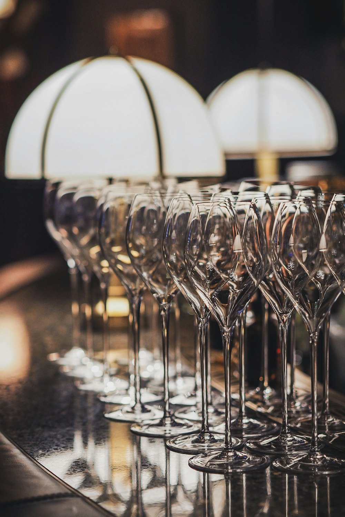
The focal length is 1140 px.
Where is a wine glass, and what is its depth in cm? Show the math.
Pixel: (224, 298)
Endpoints: (219, 201), (228, 472)
Apparent size = sqrt((228 - 219)^2 + (472 - 201)^2) = 271 px
Physical size: about 23.2 cm
Depth = focal length * physical size / apparent size = 1140 * 23.2 / 271 = 97.6 cm
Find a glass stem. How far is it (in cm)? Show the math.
Pixel: (313, 392)
Endpoints: (313, 332), (314, 453)
Apparent size = sqrt((314 - 313)^2 + (453 - 332)^2) = 121 px
Physical size: about 10.5 cm
Depth = focal length * physical size / apparent size = 1140 * 10.5 / 121 = 98.9 cm
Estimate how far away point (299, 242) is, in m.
0.973
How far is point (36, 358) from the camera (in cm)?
138.8
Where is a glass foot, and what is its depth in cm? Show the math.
Pixel: (227, 461)
Endpoints: (188, 463), (269, 461)
Apparent size = sqrt((269 - 188)^2 + (463 - 461)^2) = 81 px
Physical size: about 7.0 cm
Depth = focal length * physical size / apparent size = 1140 * 7.0 / 81 = 98.5 cm
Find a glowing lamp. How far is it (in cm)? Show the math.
Pixel: (114, 125)
Endpoints: (11, 128), (211, 125)
Apparent size = sqrt((211 - 11)^2 + (128 - 125)^2) = 200 px
Physical size: about 25.1 cm
Depth = focal length * physical size / apparent size = 1140 * 25.1 / 200 = 143.1 cm
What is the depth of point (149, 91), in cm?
143.3
